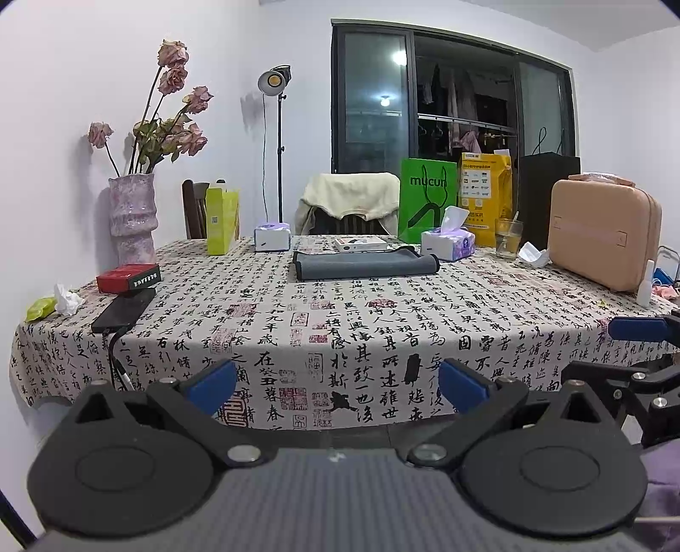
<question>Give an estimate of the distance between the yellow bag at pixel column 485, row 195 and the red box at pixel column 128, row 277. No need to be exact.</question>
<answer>999 mm.</answer>
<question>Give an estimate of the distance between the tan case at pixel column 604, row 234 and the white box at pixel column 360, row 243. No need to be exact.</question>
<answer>630 mm.</answer>
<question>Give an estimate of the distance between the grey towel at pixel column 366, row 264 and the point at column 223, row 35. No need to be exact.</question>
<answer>1626 mm.</answer>
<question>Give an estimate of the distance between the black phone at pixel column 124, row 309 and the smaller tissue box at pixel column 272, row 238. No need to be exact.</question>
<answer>479 mm.</answer>
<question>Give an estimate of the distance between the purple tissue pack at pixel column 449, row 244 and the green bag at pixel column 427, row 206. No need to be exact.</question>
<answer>261 mm.</answer>
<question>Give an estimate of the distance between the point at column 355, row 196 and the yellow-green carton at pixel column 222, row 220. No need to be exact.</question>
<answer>1105 mm.</answer>
